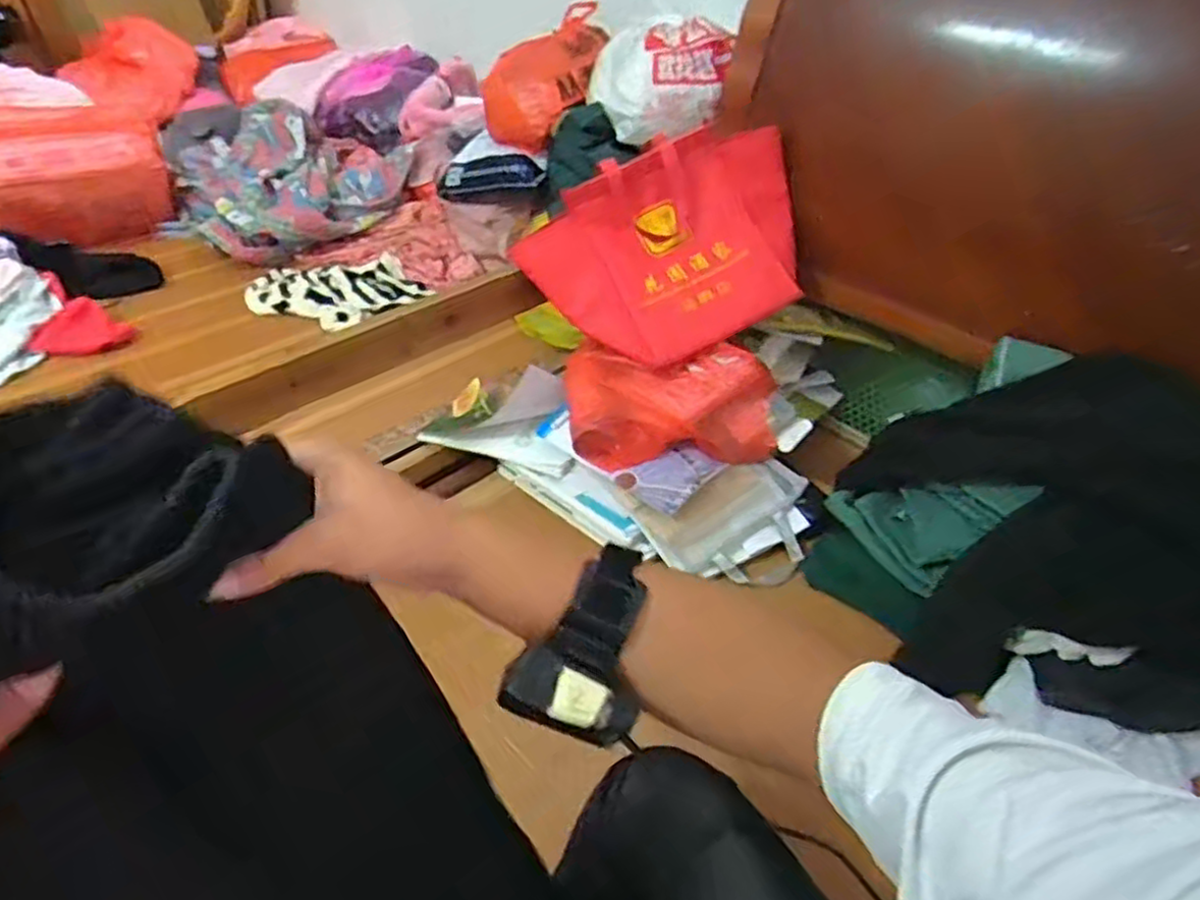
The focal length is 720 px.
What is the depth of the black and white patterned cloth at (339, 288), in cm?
147.0
